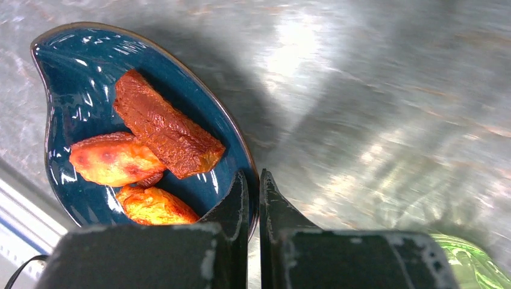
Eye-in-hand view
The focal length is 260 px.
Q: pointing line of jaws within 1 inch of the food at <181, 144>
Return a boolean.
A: false
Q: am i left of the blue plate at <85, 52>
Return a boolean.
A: false
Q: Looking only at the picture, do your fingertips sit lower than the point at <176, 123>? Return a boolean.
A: true
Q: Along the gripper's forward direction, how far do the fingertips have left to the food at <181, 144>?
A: 0.3 inches
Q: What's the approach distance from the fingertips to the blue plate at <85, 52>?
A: 2.4 inches
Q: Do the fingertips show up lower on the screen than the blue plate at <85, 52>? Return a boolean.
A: true
